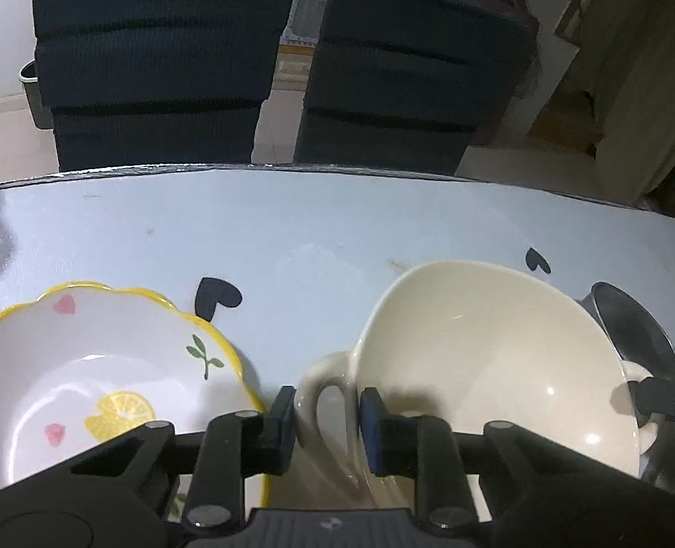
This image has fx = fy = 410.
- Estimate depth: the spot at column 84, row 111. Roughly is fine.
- Around 54 centimeters.
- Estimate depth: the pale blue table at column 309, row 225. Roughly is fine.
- Around 28 centimeters.
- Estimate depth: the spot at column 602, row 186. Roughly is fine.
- Around 223 centimeters.
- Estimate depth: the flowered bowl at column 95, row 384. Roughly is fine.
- Around 17 centimeters.
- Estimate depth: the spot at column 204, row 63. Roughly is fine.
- Around 54 centimeters.
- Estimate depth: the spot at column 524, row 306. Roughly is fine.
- Around 20 centimeters.
